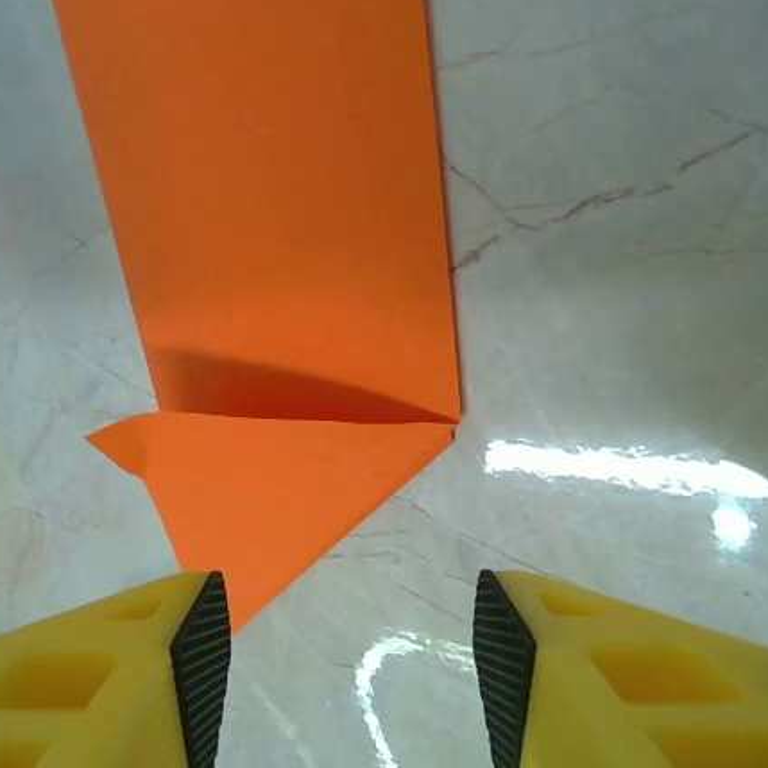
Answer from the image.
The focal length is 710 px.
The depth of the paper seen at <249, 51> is 5 inches.
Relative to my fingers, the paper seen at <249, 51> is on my left.
